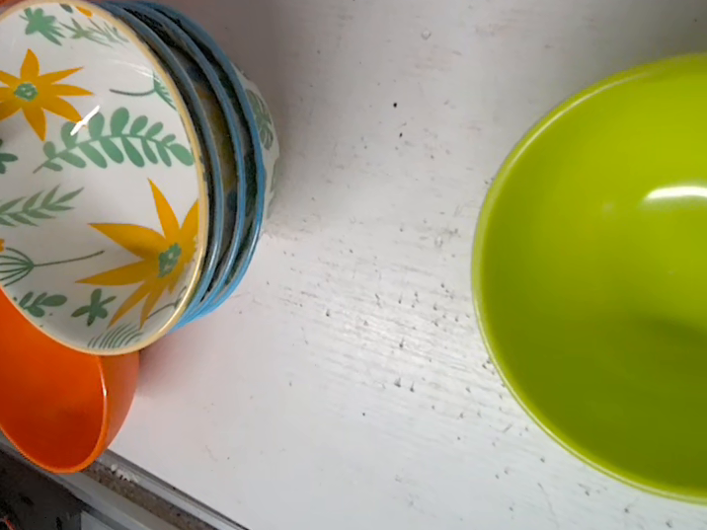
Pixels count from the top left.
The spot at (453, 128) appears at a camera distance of 25.5 cm.
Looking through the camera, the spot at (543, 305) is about 22.0 cm away.
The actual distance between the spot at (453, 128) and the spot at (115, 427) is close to 20.7 cm.
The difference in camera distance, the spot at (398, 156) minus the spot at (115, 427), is -5.0 cm.
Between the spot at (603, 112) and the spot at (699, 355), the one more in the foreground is the spot at (603, 112).
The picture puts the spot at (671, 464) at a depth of 20.6 cm.
